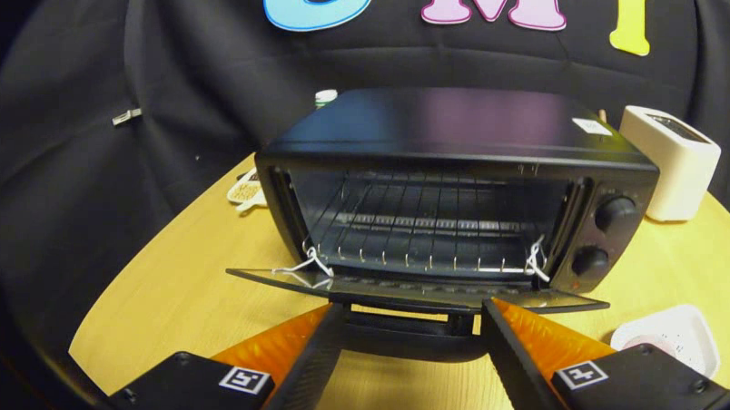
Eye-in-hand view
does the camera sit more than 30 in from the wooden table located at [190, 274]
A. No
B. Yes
A. No
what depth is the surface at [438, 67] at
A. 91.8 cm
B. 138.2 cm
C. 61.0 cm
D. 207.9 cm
C. 61.0 cm
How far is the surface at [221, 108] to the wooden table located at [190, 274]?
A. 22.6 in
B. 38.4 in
A. 22.6 in
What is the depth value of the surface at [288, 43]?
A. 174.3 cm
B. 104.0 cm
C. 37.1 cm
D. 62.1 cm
D. 62.1 cm
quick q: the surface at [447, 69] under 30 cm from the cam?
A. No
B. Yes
A. No
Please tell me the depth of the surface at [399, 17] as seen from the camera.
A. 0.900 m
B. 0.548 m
B. 0.548 m
